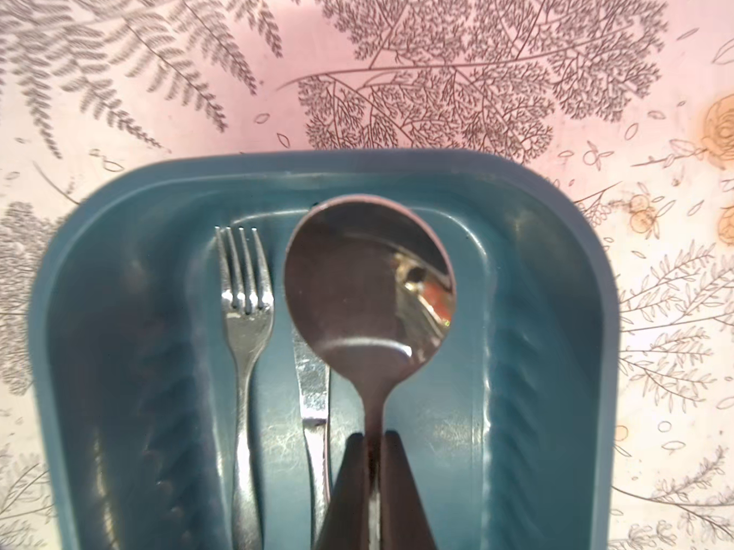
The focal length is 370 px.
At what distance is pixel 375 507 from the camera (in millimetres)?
90

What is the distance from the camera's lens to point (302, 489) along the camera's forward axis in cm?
18.8

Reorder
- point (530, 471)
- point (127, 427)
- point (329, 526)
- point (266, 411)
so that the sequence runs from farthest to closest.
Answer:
point (266, 411) > point (530, 471) > point (127, 427) > point (329, 526)

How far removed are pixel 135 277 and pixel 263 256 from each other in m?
0.048

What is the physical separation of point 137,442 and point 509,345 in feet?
0.487

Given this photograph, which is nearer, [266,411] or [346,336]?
[346,336]

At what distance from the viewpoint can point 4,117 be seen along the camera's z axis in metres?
0.155

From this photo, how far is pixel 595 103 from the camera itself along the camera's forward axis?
0.149 metres

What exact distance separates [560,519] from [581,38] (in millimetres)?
174

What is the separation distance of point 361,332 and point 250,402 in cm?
11.3

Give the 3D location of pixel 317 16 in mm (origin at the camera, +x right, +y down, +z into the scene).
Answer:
(-20, -100, 144)

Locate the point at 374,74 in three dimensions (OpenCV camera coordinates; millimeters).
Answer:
(3, -79, 149)

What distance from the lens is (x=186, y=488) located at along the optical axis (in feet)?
0.557

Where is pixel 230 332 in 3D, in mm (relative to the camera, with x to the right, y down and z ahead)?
(-61, 24, 169)

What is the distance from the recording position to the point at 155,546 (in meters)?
0.150

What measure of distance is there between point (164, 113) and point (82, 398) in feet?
0.347

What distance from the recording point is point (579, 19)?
14.2 cm

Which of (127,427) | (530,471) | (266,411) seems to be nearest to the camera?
(127,427)

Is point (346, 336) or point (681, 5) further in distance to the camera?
point (681, 5)

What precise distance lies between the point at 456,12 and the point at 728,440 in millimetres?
232

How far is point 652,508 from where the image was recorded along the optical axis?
0.193 m

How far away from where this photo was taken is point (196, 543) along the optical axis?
0.177 metres

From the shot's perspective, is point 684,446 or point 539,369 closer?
point 539,369
